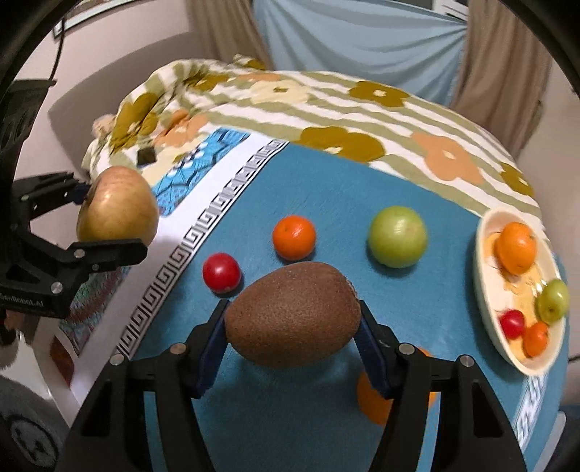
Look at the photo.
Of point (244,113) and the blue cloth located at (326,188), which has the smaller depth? blue cloth located at (326,188)
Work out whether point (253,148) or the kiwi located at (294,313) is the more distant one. point (253,148)
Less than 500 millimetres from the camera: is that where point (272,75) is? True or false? False.
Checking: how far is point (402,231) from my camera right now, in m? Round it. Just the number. 0.15
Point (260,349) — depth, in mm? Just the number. 87
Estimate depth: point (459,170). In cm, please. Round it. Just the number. 53
